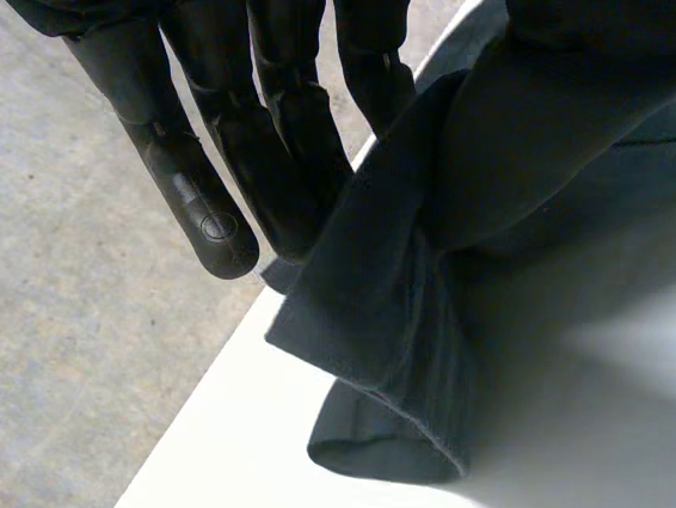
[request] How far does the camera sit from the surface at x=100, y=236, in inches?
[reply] Maybe 24.1 inches.
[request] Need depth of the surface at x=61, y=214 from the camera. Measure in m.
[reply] Around 0.594 metres.
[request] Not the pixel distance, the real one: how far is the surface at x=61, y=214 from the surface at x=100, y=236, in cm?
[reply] approx 5.1 centimetres
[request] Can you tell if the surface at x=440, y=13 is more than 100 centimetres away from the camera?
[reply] no
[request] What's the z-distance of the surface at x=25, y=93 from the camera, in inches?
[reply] Roughly 22.8 inches.
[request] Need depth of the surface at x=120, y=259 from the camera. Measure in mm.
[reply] Around 621 millimetres.
